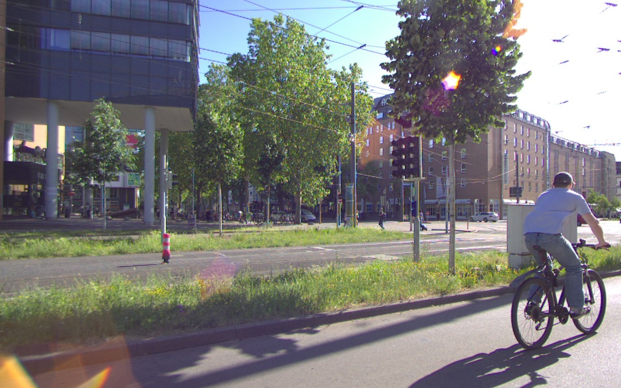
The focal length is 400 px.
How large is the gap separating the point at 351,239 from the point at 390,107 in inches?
441

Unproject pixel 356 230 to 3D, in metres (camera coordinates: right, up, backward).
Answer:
(2.80, -2.16, -24.50)

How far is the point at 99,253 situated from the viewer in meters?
13.4

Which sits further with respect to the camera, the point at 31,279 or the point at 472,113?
the point at 31,279

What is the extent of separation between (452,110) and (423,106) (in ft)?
2.15

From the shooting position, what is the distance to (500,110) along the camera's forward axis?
24.1ft

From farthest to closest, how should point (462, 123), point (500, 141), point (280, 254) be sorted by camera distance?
point (500, 141), point (280, 254), point (462, 123)

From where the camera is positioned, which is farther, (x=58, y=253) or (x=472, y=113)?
(x=58, y=253)

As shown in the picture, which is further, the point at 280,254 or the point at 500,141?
the point at 500,141

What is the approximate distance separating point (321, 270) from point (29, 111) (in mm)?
40076

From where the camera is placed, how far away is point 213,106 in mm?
19596

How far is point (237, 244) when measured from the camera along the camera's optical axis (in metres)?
16.4

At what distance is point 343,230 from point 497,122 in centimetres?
1801

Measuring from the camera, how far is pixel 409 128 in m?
8.81

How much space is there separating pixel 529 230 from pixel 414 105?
4754 mm

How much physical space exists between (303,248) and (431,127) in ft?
26.8

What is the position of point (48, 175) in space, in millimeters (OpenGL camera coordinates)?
(-21284, 1482, -32965)

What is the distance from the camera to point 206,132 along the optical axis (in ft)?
61.4

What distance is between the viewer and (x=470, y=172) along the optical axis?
76005 mm

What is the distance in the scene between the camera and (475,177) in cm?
7486

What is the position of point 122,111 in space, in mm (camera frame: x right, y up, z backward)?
(-17478, 7364, -37836)

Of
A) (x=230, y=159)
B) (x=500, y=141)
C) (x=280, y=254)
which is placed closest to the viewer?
(x=280, y=254)

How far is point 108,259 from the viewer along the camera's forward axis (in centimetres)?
1197
